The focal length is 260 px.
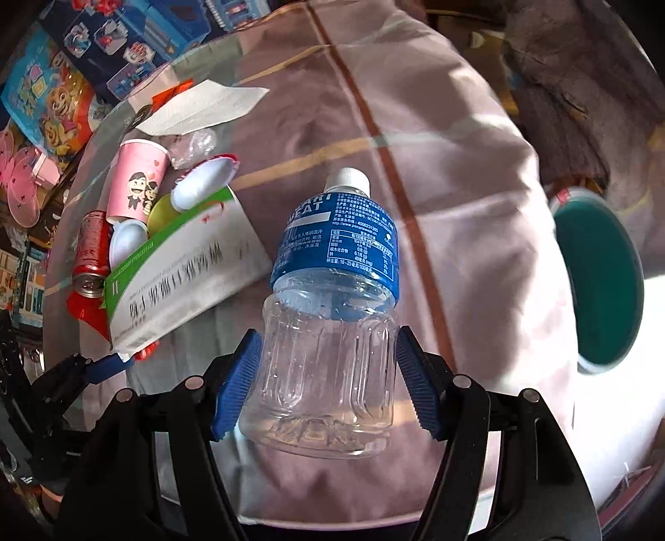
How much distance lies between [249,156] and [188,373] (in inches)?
8.17

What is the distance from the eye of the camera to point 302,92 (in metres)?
0.241

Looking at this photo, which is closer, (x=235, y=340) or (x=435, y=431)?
(x=435, y=431)

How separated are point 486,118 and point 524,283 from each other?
146mm

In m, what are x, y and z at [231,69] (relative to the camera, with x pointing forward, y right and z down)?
(0.301, -0.159, -0.327)

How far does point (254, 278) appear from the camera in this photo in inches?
6.90

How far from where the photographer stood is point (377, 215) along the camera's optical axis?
12.2 centimetres

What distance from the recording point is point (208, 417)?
62 millimetres

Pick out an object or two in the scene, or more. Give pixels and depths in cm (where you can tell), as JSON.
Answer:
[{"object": "blue label", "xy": [336, 243], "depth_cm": 10.7}, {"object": "teal round bin", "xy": [597, 282]}, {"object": "pink cloth-covered glass table", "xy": [436, 125]}, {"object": "white paper napkin", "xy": [200, 108], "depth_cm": 25.6}]

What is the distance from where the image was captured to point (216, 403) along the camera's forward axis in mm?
67

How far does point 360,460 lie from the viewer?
0.135 meters

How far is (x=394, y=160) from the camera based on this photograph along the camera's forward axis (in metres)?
0.188

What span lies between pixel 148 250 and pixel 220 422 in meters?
0.164

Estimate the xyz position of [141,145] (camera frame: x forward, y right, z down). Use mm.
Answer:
(196, -200, -133)

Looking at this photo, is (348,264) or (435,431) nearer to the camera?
(435,431)

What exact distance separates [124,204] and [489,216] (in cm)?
31.8

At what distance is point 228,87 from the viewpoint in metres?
0.279

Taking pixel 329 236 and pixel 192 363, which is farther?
pixel 192 363
